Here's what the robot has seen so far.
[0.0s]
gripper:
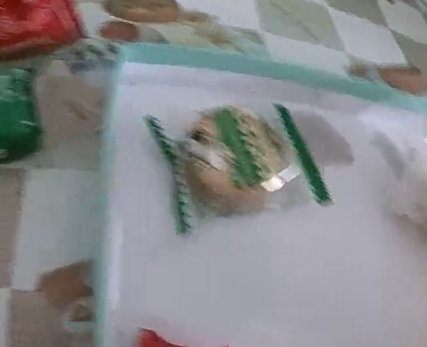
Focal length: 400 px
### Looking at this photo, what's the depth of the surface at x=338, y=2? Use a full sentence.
The z-distance from the camera to the surface at x=338, y=2 is 328 millimetres.

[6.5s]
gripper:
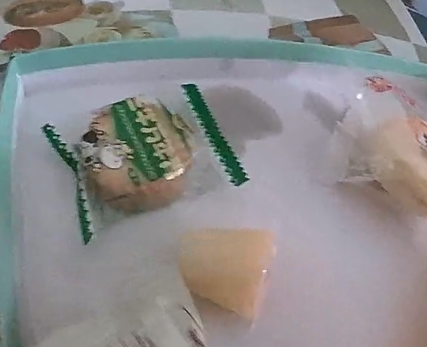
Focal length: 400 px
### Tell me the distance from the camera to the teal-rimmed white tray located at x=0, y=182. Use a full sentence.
The teal-rimmed white tray located at x=0, y=182 appears at a camera distance of 153 millimetres.

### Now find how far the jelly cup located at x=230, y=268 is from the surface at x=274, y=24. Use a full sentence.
As the crow flies, the surface at x=274, y=24 to the jelly cup located at x=230, y=268 is 186 millimetres.

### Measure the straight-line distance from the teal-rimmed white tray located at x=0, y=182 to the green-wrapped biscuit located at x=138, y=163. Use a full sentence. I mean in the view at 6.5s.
Going straight from the teal-rimmed white tray located at x=0, y=182 to the green-wrapped biscuit located at x=138, y=163 covers 60 millimetres.

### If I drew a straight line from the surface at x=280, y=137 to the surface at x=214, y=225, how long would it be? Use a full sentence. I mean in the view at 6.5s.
In the real scene, the surface at x=280, y=137 and the surface at x=214, y=225 are separated by 66 millimetres, point to point.

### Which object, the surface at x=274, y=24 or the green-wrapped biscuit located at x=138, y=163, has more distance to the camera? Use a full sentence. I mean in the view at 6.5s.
Comparing the surface at x=274, y=24 with the green-wrapped biscuit located at x=138, y=163, the object at greater depth is the surface at x=274, y=24.

